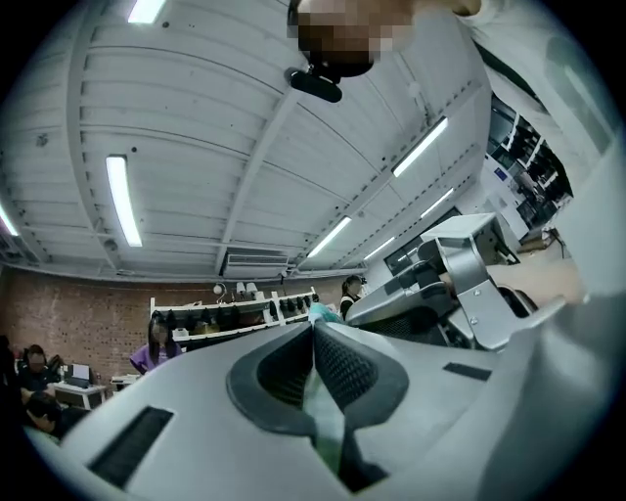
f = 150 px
How far does the camera sit from the spot at 326,225? (Unit: feet) Number only.
10.2
what is distance of the spot at 202,197 to the camera
(Unit: feet) Number only.
5.2
For this image, is the camera closer to the spot at 220,180 or not, when compared with the spot at 272,263?
Yep.
When you look at this photo, can you tell me which of the two, the spot at 366,289 or the spot at 415,206, is positioned farther away from the camera that took it?
spot at 366,289
